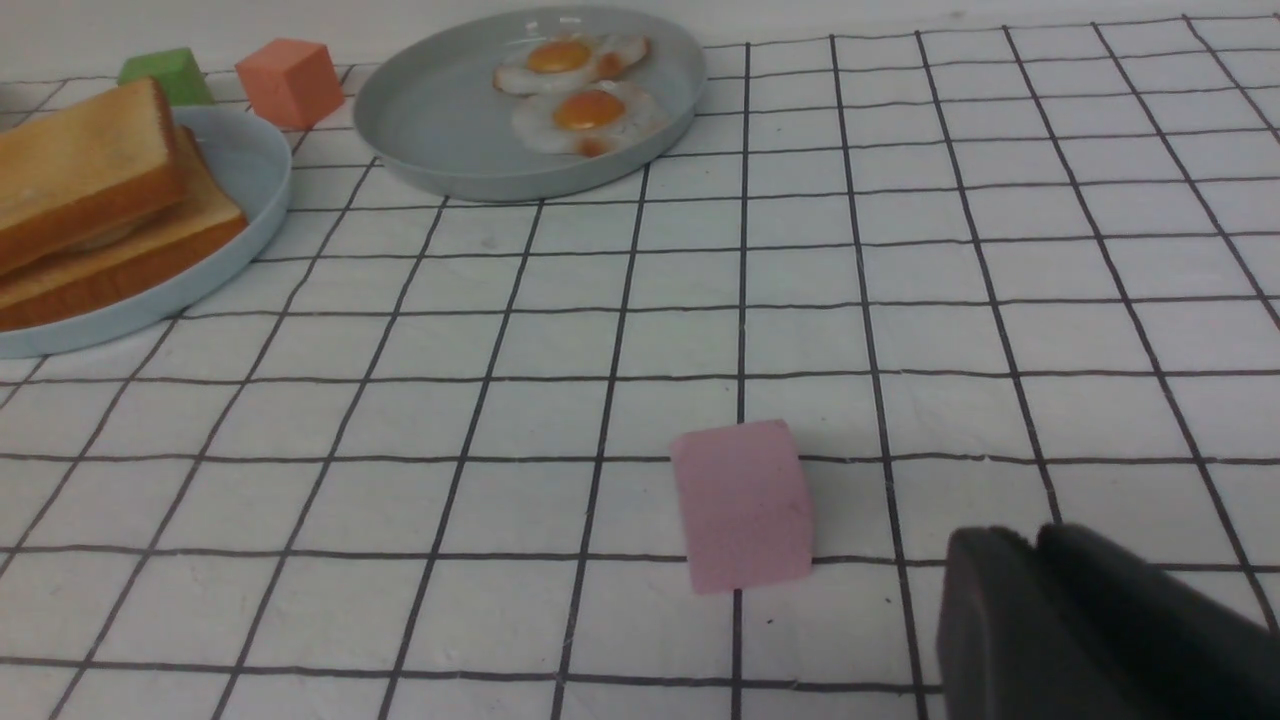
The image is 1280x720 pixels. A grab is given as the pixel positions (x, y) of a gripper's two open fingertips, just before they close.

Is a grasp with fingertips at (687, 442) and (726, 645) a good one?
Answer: Yes

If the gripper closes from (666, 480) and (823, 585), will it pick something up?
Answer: Yes

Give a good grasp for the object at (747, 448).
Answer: [[644, 543], [834, 514]]

